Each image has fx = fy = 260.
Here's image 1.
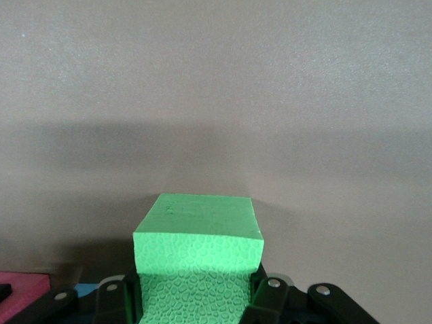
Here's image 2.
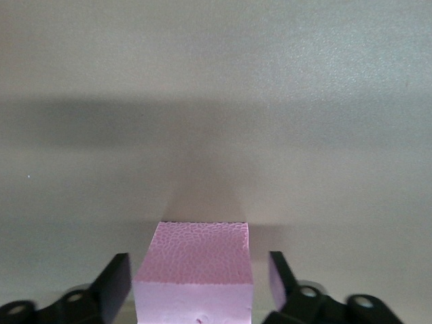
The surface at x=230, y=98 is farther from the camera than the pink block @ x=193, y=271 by 25 mm.
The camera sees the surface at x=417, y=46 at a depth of 143 mm.
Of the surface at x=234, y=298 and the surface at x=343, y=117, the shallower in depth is the surface at x=234, y=298.
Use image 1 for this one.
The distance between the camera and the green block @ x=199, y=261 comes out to 119 mm.
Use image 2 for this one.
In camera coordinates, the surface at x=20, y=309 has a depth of 98 mm.
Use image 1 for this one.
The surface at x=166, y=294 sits 121 mm from the camera.
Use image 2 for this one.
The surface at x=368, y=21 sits 141 mm from the camera.
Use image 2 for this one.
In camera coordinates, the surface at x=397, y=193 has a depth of 165 mm.
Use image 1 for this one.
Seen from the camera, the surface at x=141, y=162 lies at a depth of 171 mm.
